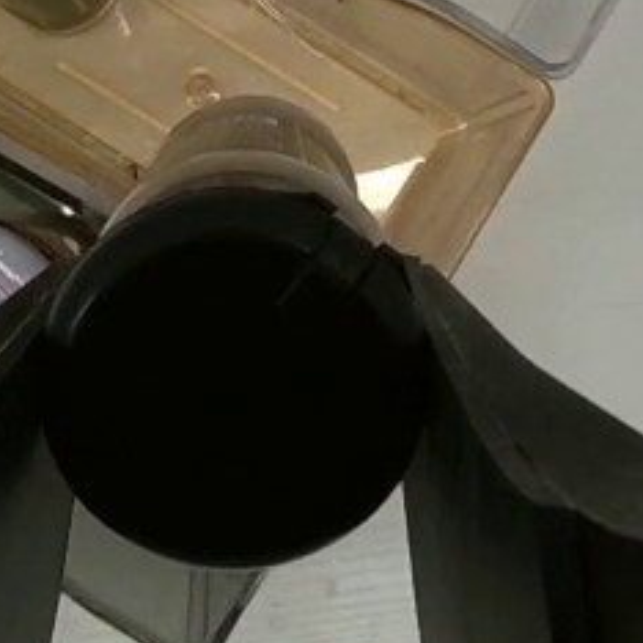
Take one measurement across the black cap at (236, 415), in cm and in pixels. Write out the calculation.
Actual span ≈ 4.2 cm
Endpoints: (236, 188), (236, 567)
Span in the image = 567 - 188 = 379 px
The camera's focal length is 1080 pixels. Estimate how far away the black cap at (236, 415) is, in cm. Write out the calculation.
Distance = focal length * actual span / span in the image = 1080 * 4.2 / 379 = 12.0 cm
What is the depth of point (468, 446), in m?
0.09
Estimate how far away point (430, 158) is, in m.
0.32
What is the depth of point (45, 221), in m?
0.27
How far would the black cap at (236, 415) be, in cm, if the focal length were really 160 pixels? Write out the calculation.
Distance = focal length * actual span / span in the image = 160 * 4.2 / 379 = 1.8 cm
